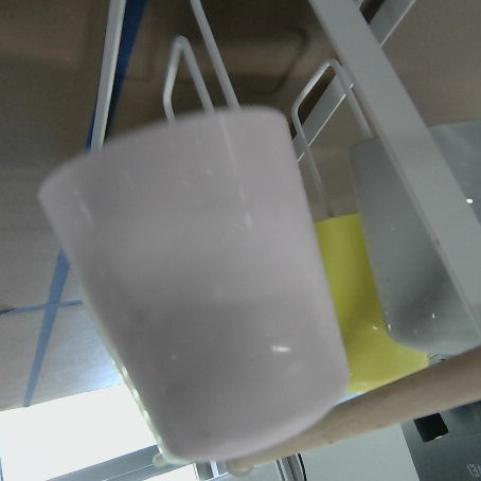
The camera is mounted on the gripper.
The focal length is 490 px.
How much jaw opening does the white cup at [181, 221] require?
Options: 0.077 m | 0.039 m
0.077 m
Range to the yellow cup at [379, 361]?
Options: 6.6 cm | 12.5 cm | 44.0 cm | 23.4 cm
23.4 cm
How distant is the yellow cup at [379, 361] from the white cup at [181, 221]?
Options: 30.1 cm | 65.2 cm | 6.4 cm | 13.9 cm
13.9 cm
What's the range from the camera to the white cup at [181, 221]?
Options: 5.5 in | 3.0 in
5.5 in
